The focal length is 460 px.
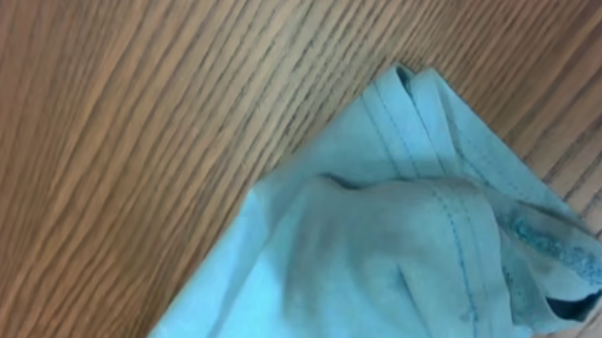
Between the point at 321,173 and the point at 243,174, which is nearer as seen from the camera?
the point at 321,173

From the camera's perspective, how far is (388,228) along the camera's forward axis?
0.528 feet

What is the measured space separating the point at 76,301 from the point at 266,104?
0.157m

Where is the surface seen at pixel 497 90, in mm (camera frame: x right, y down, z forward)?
(78, -31, 189)

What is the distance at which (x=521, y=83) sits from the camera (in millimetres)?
187

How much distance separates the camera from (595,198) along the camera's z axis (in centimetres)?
18.9

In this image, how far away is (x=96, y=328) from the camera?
25.2 cm

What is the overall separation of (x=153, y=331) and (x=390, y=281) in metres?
0.138

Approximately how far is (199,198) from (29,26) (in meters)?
0.119

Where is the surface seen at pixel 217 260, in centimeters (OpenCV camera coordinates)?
(-4.0, 4.4, 21.9)

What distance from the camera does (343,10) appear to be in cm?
19.5

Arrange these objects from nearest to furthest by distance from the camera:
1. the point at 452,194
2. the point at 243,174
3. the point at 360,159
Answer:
the point at 452,194
the point at 360,159
the point at 243,174

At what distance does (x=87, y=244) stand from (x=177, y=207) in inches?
2.35

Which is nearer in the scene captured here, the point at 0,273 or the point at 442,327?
the point at 442,327

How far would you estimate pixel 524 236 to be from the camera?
18.4 cm

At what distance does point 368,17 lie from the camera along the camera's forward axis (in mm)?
193

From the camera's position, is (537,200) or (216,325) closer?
(537,200)

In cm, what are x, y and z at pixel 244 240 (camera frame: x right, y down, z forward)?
(-2.6, 3.3, 21.4)

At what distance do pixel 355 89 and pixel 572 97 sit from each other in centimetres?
8.4

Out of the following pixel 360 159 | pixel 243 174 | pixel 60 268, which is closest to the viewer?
pixel 360 159

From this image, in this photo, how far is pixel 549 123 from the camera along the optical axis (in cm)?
18.7

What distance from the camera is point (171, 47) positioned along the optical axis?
0.696ft

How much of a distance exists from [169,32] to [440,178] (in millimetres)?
135
